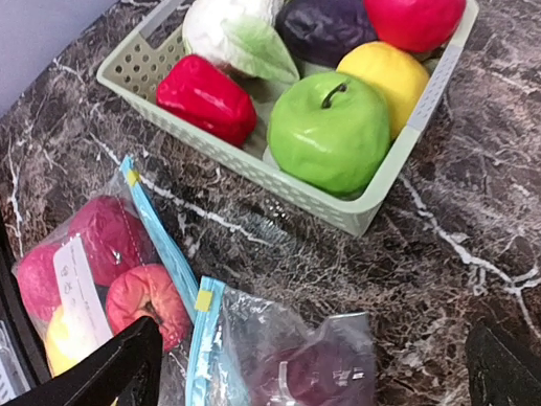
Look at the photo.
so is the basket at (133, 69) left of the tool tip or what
yes

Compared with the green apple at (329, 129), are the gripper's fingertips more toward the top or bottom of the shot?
The gripper's fingertips are nearer the bottom of the shot than the green apple at (329, 129).

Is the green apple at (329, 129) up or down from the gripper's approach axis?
Move the gripper up.

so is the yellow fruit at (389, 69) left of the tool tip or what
no

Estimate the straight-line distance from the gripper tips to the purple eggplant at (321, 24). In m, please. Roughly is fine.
The gap is 0.26 meters.

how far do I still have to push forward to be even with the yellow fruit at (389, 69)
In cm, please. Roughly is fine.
The yellow fruit at (389, 69): 18 centimeters.

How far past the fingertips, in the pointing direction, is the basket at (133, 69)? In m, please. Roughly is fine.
0.28 meters ahead.

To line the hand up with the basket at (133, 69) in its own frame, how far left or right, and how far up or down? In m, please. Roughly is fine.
Move the gripper 0.19 meters to the left and 0.03 meters up.

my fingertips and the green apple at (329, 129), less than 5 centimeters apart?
no

